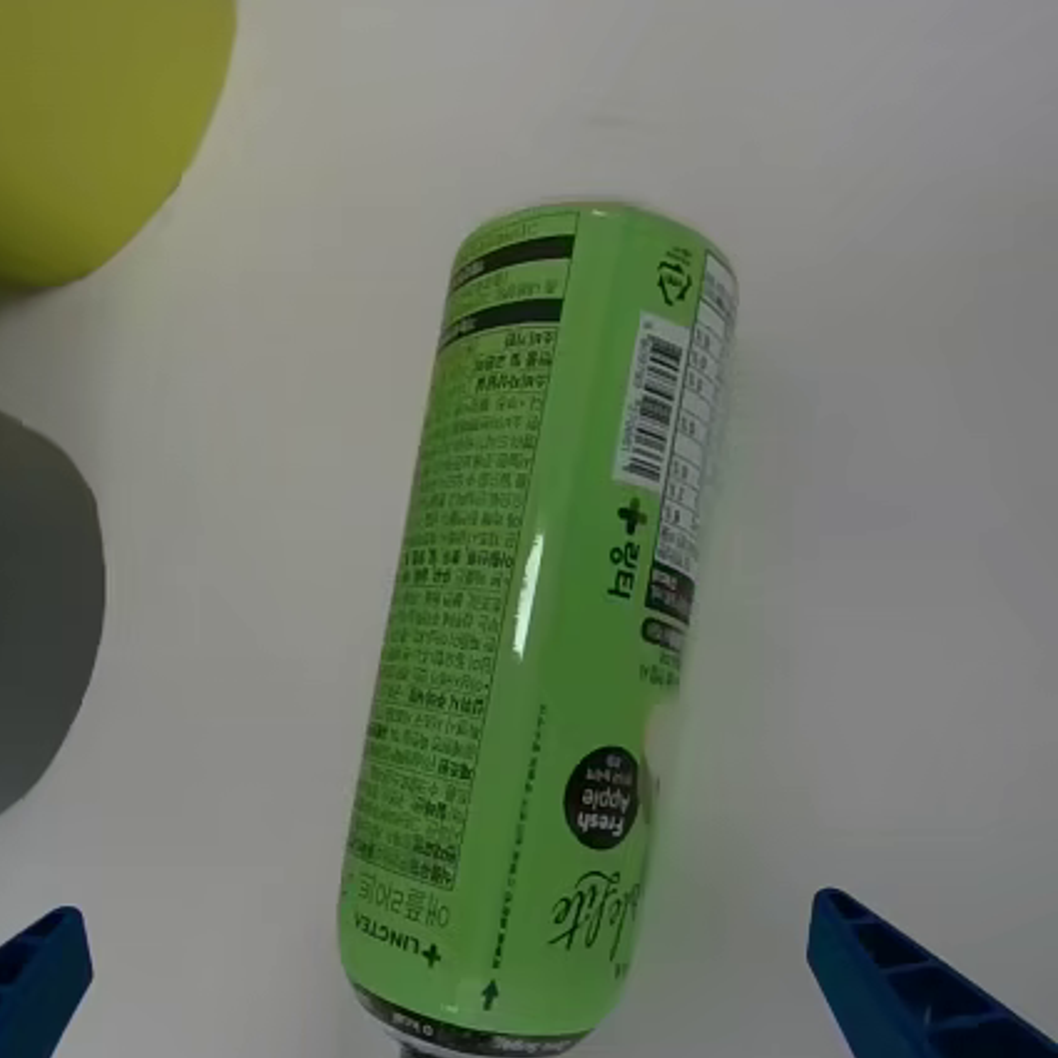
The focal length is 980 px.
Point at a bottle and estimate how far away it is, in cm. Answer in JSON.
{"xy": [543, 670], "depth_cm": 18.1}
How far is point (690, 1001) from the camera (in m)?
0.218
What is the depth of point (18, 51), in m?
0.284
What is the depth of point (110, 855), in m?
0.315
